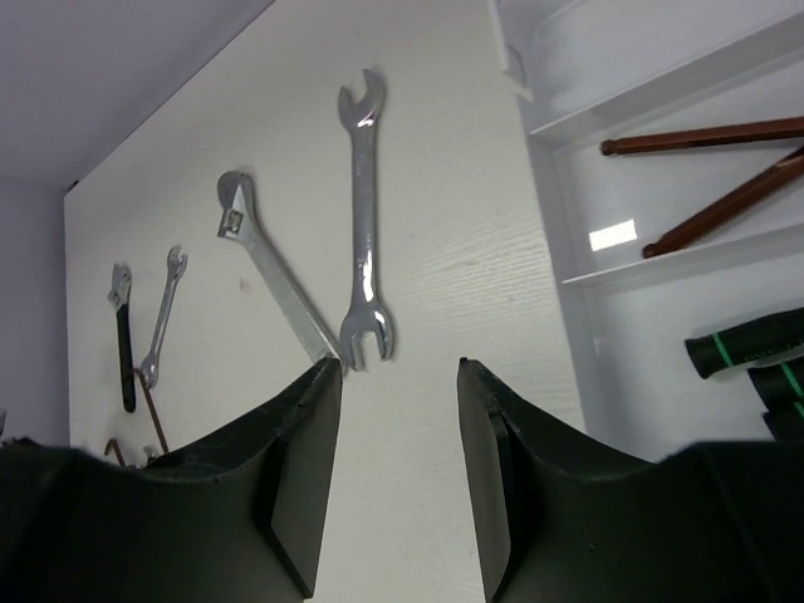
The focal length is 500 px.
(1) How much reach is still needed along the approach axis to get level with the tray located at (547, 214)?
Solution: 4.6 inches.
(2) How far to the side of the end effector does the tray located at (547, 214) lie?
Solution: Right by 3.0 inches.
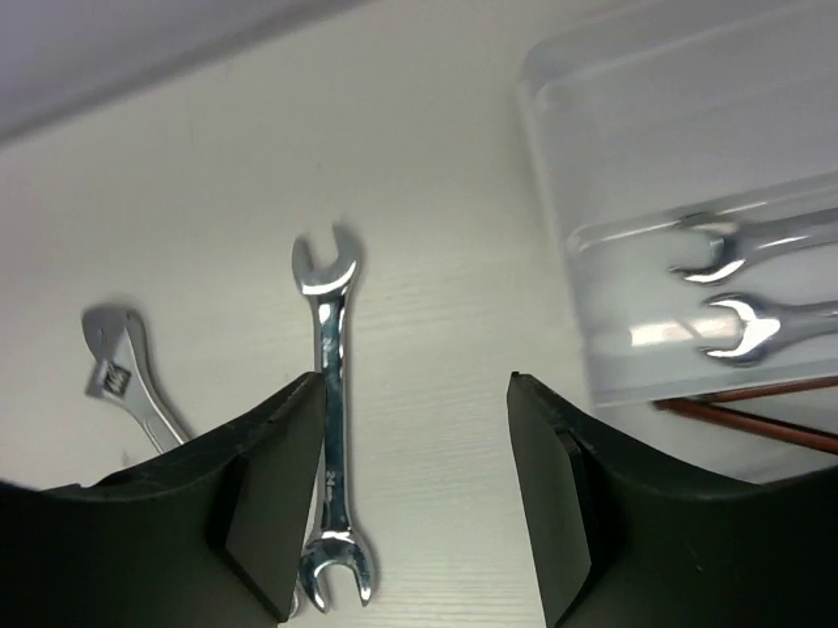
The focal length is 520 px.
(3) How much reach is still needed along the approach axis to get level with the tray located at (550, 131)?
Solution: 6.5 inches.
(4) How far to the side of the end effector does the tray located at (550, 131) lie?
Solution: Right by 2.7 inches.
